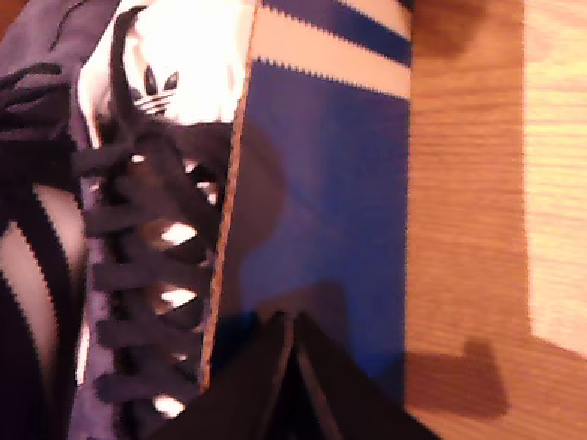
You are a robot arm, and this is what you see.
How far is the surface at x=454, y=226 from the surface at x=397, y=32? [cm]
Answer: 6.8 cm
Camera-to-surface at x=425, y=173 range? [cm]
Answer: 24.2 cm
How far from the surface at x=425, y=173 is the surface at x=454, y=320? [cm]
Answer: 5.3 cm
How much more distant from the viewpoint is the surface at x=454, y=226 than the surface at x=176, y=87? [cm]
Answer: 6.4 cm
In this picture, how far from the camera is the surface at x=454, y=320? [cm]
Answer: 22.0 cm
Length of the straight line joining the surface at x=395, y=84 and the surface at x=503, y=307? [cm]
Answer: 7.9 cm
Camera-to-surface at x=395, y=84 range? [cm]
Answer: 22.7 cm
